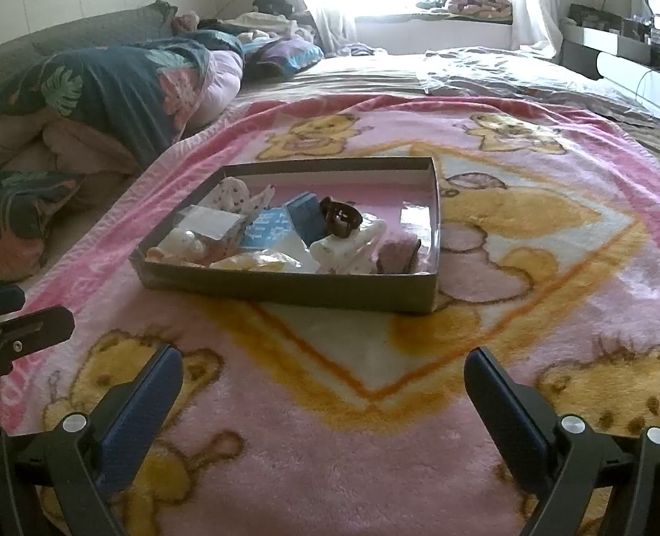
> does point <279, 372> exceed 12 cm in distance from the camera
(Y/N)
Y.
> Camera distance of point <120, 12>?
Close to 133.8 cm.
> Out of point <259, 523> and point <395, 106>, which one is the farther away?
Point <395, 106> is farther.
